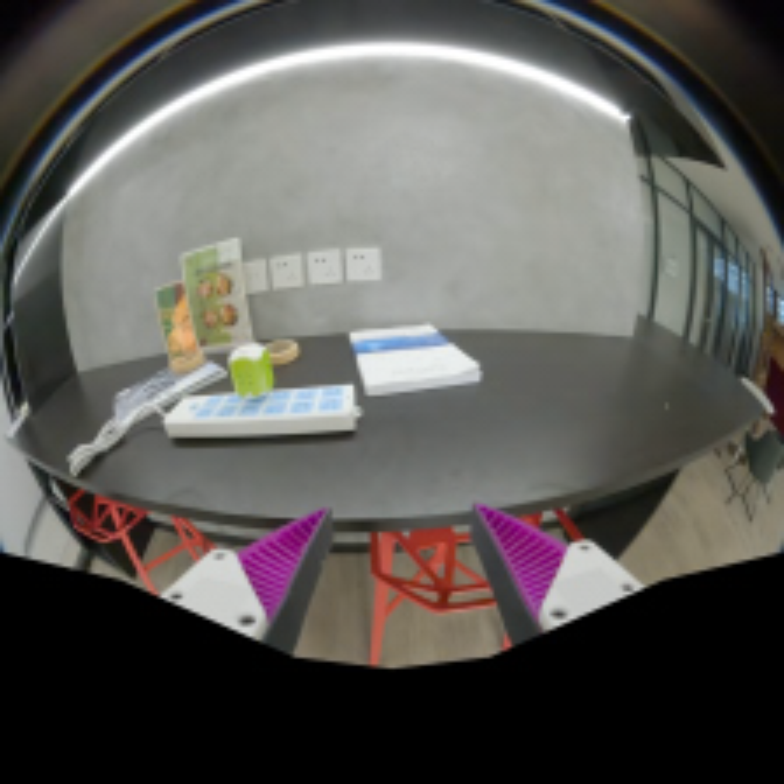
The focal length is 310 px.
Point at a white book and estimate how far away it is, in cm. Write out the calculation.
Position in the image: (418, 358)
Opposite edges: (357, 364), (468, 354)
Span in the image = sqrt((468 - 357)^2 + (364 - 354)^2) = 111 px
True span ≈ 22.9 cm
Distance = focal length * true span / span in the image = 310 * 22.9 / 111 = 64.0 cm
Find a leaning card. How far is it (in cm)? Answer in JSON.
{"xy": [215, 288], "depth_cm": 69.0}
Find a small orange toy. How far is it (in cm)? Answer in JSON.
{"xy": [183, 337], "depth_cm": 61.0}
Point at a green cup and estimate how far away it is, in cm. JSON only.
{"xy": [250, 369], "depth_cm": 41.5}
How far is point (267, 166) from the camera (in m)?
0.59
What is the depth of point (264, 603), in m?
0.07
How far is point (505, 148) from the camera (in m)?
0.59
